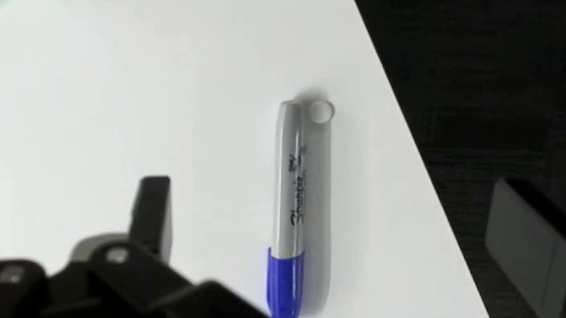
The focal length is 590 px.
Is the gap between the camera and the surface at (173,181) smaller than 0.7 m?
yes
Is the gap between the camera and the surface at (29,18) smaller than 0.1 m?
no
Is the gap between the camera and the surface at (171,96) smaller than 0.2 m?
no
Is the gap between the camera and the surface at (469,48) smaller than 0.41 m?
no
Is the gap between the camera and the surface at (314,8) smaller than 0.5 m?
yes
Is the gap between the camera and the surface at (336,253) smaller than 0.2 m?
no
